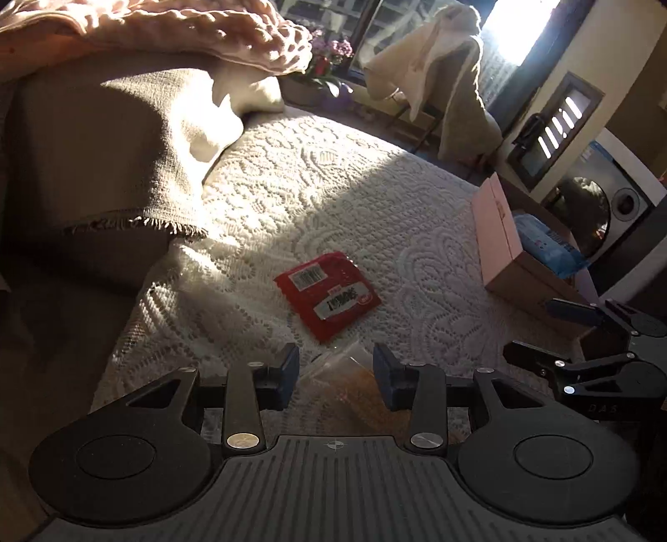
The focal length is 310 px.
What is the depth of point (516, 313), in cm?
32.8
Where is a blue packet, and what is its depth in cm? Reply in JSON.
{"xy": [540, 242], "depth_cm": 34.1}
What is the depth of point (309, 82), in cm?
153.2
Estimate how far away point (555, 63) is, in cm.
146.4
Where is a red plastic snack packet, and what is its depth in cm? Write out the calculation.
Position in the image: (327, 288)
Edges: (308, 262), (350, 323)
Size in the image = √((350 − 308)² + (323 − 262)²) = 74 px
Physical size ≈ 5.9 cm
Distance = focal length × physical size / size in the image = 310 × 5.9 / 74 = 24.7 cm
